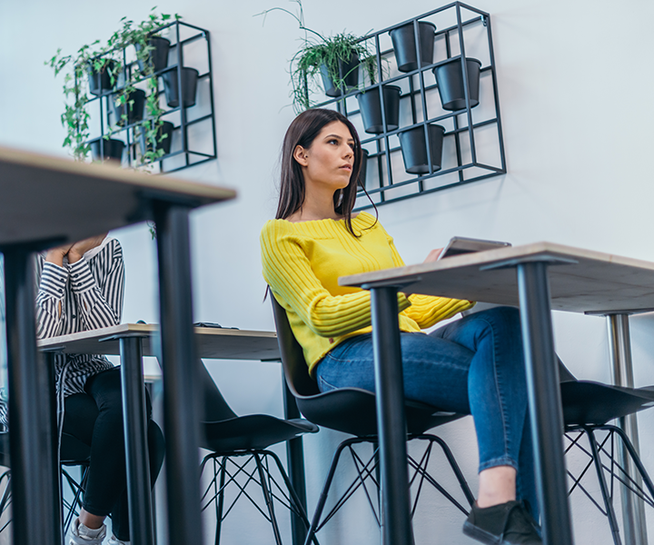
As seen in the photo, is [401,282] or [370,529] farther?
[370,529]

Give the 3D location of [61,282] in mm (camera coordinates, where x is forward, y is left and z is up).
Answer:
(2371, 830, -30)

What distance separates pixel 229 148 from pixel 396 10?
0.96 meters

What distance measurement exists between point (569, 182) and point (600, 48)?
17.0 inches

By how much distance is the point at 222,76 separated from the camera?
3424mm

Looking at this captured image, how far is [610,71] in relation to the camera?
2383mm

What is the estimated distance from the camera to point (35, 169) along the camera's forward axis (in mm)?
618

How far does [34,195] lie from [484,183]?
2.10 meters

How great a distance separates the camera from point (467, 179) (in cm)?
263

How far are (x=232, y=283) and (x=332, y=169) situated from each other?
119cm

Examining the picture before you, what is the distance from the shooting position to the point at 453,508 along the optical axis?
2.59 metres

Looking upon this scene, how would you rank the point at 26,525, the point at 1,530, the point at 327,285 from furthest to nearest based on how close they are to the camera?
1. the point at 1,530
2. the point at 327,285
3. the point at 26,525

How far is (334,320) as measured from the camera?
5.60 feet

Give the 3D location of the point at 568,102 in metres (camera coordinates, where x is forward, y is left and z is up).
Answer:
(2.46, -0.78, 0.55)

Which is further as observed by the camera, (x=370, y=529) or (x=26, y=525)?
(x=370, y=529)

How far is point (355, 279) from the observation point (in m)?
1.48

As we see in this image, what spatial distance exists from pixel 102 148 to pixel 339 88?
135 centimetres

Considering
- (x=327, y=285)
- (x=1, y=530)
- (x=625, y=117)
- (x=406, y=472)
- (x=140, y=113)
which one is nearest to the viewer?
(x=406, y=472)

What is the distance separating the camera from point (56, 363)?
7.70 ft

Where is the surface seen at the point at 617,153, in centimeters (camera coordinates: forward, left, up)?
(235, -90, 37)

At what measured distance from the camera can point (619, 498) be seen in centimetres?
232

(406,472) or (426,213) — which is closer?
(406,472)

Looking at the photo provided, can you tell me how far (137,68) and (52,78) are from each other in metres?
0.81
